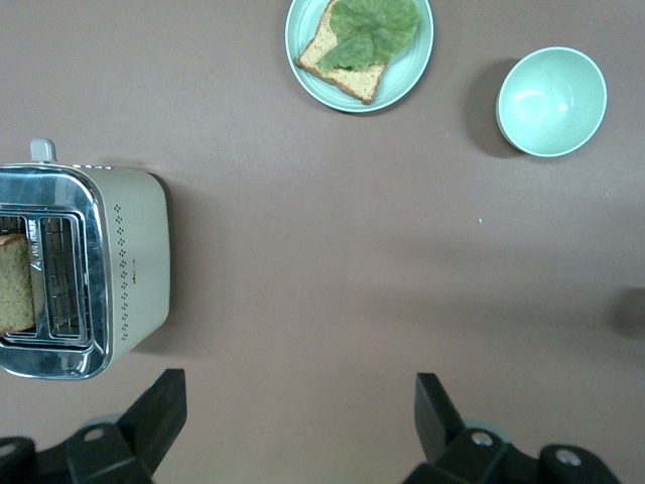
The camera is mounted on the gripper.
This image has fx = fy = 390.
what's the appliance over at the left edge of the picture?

it's a toaster.

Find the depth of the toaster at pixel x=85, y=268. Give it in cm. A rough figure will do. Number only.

43

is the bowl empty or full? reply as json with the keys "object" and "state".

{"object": "bowl", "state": "empty"}

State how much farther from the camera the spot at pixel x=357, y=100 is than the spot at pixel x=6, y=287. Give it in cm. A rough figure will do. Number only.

12

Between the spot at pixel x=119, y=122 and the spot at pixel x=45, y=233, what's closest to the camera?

spot at pixel x=45, y=233

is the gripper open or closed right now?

the gripper is open.

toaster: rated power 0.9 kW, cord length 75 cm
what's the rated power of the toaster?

the toaster's rated power is 0.9 kW.

